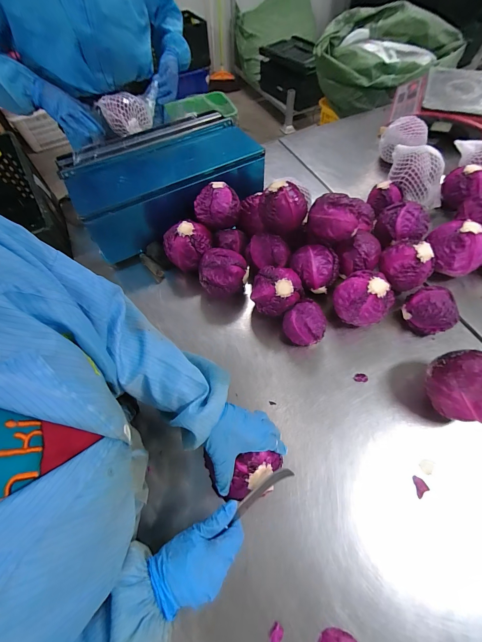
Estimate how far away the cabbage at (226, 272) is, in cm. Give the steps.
Endpoints: (198, 272), (248, 272)
True span ≈ 12.3 cm
Span in pixels = 248 − 198 = 50 px
Focal length ≈ 280 px
Distance = focal length × true span / span in pixels = 280 × 12.3 / 50 = 68.9 cm
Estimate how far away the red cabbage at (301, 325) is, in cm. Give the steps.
Endpoints: (305, 299), (305, 346)
True span ≈ 10.6 cm
Span in pixels = 346 − 299 = 47 px
Distance = focal length × true span / span in pixels = 280 × 10.6 / 47 = 63.1 cm
